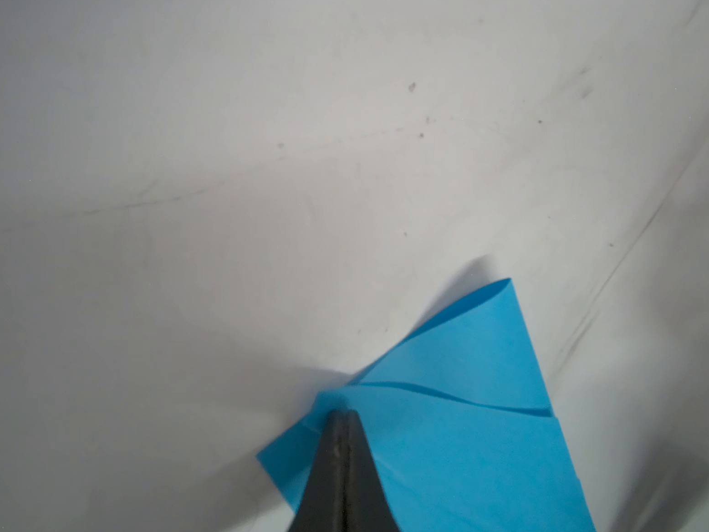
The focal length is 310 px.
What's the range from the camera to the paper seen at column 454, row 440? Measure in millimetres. Around 113 mm.
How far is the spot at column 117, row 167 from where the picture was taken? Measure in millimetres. Around 70 mm.
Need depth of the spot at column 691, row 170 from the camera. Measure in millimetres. Around 153 mm.
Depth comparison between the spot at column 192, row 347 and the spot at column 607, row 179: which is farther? The spot at column 607, row 179.
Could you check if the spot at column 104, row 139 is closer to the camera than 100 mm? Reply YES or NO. YES.
